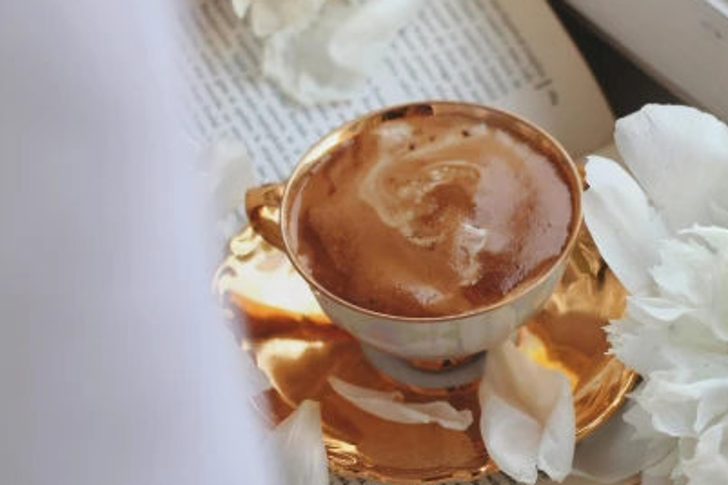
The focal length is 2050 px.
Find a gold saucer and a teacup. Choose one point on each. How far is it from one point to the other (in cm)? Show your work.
Gold saucer: at (338, 355), depth ≈ 61.9 cm
Teacup: at (440, 331), depth ≈ 56.1 cm
Gap in the image plane ≈ 3.2 cm
Depth gap = 61.9 - 56.1 = 5.8 cm
Total distance = √(gap in the image plane² + depth gap²) = √(3.2² + 5.8²) = 6.6 cm
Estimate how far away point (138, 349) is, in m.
0.348
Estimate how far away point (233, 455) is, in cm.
35.4
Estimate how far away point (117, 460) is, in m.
0.350
